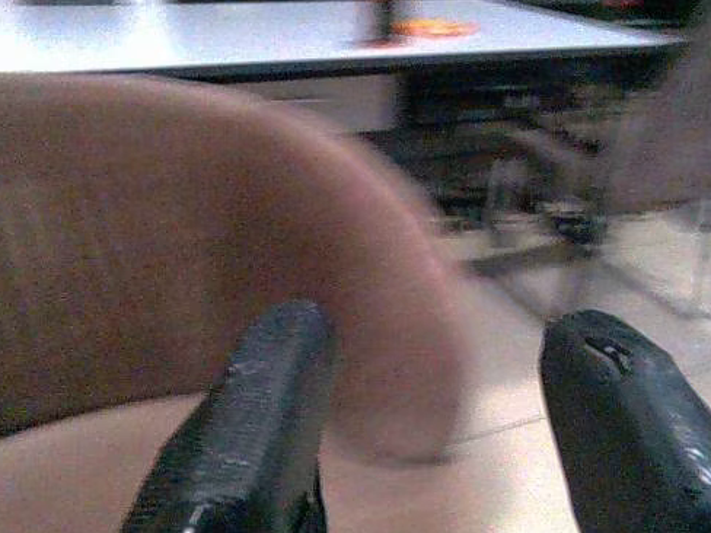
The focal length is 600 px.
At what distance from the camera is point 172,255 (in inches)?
26.35

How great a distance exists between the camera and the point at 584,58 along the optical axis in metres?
1.017

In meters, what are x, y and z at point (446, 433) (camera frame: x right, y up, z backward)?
(0.096, -0.176, -0.612)

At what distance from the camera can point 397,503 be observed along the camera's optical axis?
22.75 inches

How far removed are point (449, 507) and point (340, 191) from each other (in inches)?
13.47

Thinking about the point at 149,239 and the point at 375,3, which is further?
the point at 375,3

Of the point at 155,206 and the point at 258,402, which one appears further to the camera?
the point at 155,206

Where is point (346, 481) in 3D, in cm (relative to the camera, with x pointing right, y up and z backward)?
(-0.9, -22.1, -59.8)

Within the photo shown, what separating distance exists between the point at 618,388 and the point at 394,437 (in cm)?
57.0

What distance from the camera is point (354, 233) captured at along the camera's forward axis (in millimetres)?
608

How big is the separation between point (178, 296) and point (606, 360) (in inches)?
25.41

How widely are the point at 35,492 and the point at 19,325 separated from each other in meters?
0.173

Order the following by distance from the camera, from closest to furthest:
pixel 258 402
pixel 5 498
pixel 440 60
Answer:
pixel 258 402 < pixel 5 498 < pixel 440 60

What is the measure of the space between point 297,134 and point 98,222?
0.234 m

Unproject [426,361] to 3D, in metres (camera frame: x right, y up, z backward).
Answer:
(0.071, -0.096, -0.583)

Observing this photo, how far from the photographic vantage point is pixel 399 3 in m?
0.947

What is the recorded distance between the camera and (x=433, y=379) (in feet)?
1.926

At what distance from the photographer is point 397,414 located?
606 mm

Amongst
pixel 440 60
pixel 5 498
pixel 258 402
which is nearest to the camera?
pixel 258 402

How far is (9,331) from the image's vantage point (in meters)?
0.639

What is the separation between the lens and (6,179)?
2.070ft

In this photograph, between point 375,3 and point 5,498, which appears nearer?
point 5,498

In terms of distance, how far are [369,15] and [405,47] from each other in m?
0.083
